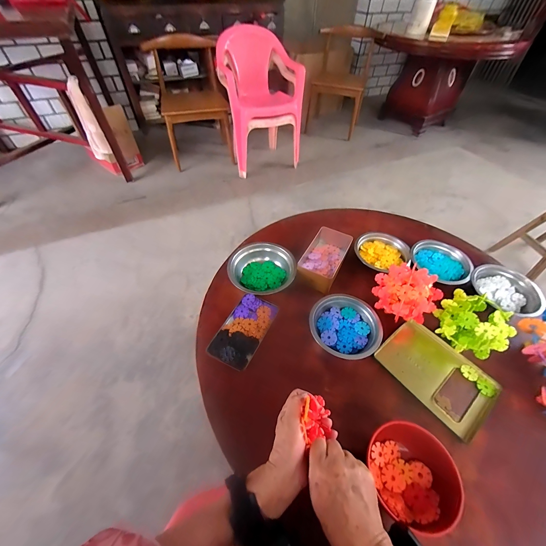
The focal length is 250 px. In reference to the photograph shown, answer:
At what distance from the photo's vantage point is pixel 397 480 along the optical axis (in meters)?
0.38

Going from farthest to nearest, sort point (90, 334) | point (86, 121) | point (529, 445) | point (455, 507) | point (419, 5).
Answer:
point (419, 5)
point (86, 121)
point (90, 334)
point (529, 445)
point (455, 507)

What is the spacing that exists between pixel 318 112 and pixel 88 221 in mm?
2153

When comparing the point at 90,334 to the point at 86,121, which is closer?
the point at 90,334

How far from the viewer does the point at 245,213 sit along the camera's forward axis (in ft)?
4.91

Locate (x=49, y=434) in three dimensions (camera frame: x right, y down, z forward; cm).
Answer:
(-73.8, 53.4, 83.5)

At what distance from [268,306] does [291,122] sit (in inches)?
58.46

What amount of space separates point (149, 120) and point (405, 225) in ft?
6.97

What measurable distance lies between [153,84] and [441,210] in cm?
220.3

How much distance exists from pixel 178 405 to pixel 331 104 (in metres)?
2.66

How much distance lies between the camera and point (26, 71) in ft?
4.96

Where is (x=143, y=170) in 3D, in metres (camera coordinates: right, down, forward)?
(-0.928, -0.731, 1.806)

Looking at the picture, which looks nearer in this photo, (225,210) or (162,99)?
(225,210)

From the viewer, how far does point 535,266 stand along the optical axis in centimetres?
118.8

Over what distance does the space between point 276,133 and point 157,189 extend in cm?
96.5

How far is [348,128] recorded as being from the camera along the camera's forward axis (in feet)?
6.94

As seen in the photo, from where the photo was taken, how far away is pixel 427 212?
1.54 metres

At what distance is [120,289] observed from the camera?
118.4cm

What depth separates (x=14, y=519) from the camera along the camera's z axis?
0.69m

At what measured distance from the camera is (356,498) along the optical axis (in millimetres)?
280

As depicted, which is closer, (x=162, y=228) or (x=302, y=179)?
(x=162, y=228)

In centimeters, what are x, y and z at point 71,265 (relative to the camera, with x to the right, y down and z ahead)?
(-100.3, -3.9, 125.5)

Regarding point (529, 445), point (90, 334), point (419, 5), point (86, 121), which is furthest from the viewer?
point (419, 5)
